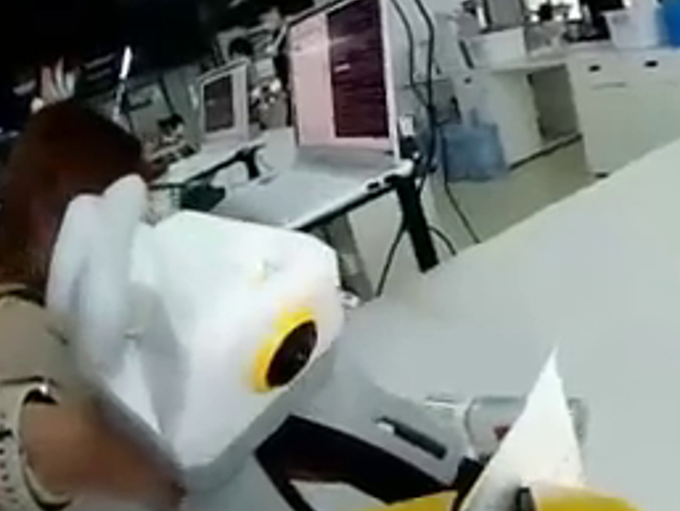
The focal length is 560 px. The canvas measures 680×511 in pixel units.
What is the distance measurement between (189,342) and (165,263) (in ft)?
0.078

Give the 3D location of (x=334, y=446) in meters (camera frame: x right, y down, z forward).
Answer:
(-0.004, 0.066, 0.188)

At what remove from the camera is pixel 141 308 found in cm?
14.1

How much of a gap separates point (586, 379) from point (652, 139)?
2607 mm

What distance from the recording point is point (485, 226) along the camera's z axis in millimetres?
2869

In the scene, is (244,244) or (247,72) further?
(247,72)

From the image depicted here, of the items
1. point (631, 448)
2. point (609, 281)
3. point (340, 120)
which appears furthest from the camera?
point (340, 120)

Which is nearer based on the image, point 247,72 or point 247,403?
point 247,403

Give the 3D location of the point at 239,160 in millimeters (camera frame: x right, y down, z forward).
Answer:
(-286, -257, 1519)

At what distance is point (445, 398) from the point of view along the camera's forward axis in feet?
1.464

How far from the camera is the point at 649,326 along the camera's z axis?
0.422 meters

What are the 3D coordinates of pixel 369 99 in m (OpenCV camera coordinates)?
(0.032, -0.200, 0.699)

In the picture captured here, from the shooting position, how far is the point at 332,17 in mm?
754

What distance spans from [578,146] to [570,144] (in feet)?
0.339

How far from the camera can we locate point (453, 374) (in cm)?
47.5

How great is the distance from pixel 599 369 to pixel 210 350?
359 mm

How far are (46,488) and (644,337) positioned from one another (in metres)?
0.437

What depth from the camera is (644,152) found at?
2569 mm

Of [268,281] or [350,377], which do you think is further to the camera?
[350,377]

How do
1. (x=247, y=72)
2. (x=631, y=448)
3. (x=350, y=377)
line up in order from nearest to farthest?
1. (x=350, y=377)
2. (x=631, y=448)
3. (x=247, y=72)

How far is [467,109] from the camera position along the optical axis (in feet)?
12.423

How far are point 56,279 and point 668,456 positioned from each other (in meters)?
0.339

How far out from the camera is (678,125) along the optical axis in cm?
231.6
